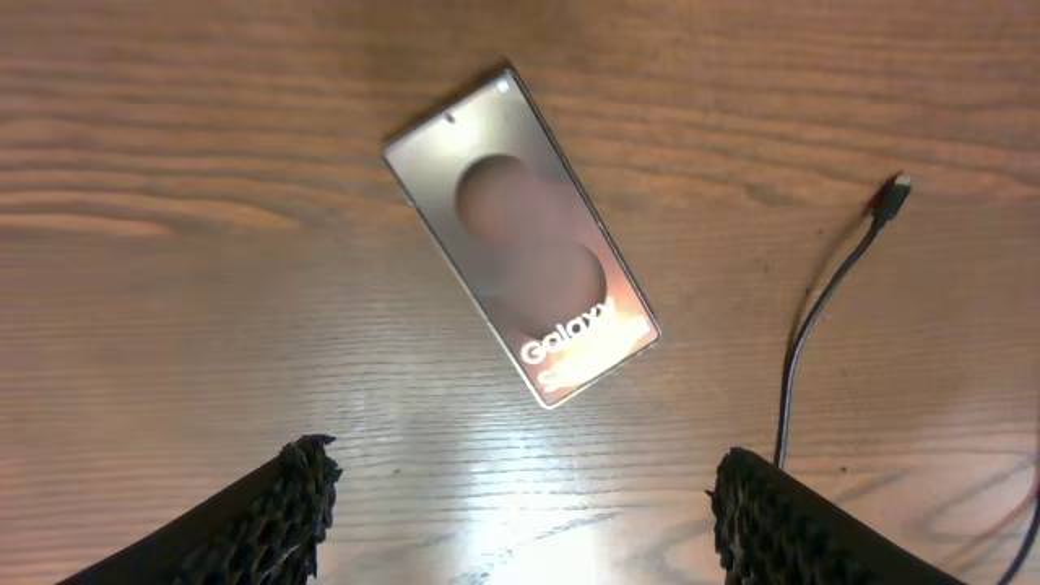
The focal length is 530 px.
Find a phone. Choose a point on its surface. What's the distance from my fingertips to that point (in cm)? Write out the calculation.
Where the fingertips would meet: pixel (519, 480), depth: about 9.5 cm
Phone: pixel (478, 164), depth: about 26.3 cm
Ahead = object depth - fingertip depth = 26.3 - 9.5 = 16.8 cm
Right of the fingertips: about -2.2 cm
Down from the fingertips: about -9.8 cm
Total distance = sqrt(ahead^2 + right^2 + down^2) = sqrt(16.8^2 + (-2.2)^2 + (-9.8)^2) = 19.6 cm
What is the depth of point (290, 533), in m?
0.09
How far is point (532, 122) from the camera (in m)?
0.26
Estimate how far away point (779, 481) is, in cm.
8.0
